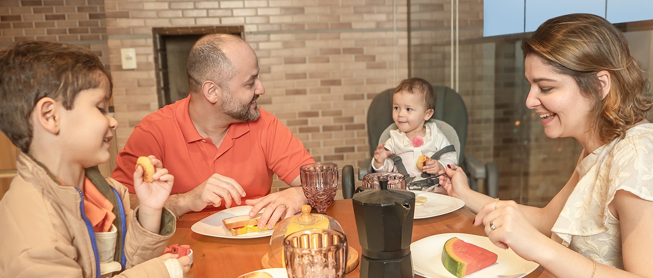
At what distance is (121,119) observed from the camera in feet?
14.9

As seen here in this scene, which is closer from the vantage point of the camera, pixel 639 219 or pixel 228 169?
pixel 639 219

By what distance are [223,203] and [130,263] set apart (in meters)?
0.82

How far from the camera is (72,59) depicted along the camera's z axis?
45.7 inches

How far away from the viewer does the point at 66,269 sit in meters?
1.00

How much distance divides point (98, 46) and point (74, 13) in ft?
1.19

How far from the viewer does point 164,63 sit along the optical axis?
4.70m

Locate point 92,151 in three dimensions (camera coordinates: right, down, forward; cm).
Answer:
(-55, 3, 120)

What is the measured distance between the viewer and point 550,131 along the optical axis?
1.41 m

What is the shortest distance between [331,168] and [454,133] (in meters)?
1.67

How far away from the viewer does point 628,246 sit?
112 cm

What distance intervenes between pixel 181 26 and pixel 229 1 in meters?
0.48

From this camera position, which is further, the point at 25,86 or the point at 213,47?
the point at 213,47

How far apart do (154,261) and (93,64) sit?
1.58 ft

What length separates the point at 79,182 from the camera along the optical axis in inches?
49.9

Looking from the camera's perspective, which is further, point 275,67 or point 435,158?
point 275,67

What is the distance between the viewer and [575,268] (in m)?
1.08

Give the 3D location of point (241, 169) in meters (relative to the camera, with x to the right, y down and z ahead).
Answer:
(-0.38, 0.14, 2.29)

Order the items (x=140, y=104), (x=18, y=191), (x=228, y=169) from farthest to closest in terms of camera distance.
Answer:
(x=140, y=104) → (x=228, y=169) → (x=18, y=191)

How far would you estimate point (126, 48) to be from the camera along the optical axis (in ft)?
14.7

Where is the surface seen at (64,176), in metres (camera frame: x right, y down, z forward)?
(-0.61, 0.09, 1.20)

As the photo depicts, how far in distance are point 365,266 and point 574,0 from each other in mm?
2104

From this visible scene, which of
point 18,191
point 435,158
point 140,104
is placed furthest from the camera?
point 140,104
